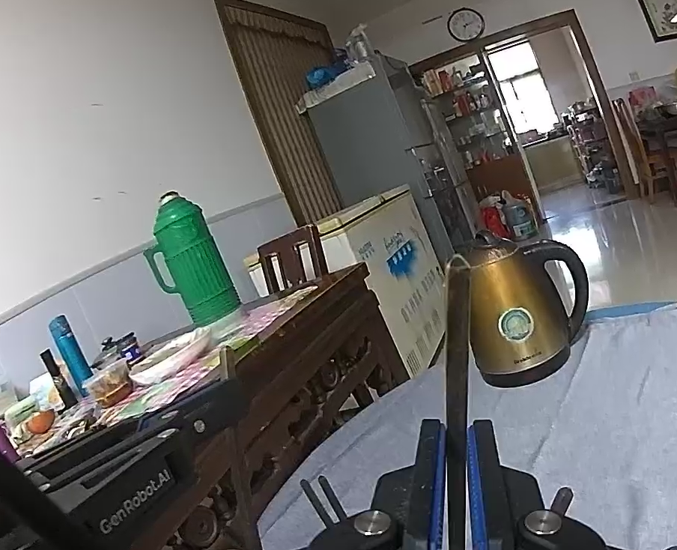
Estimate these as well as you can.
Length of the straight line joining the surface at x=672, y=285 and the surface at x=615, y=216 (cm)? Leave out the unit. 186.1
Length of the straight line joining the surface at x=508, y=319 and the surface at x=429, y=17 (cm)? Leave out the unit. 470.2
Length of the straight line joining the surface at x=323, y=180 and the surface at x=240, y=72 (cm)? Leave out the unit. 100.6
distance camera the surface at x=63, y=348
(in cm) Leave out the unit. 114.9
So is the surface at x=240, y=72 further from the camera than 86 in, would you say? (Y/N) Y.
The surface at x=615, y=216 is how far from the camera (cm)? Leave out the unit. 357.2
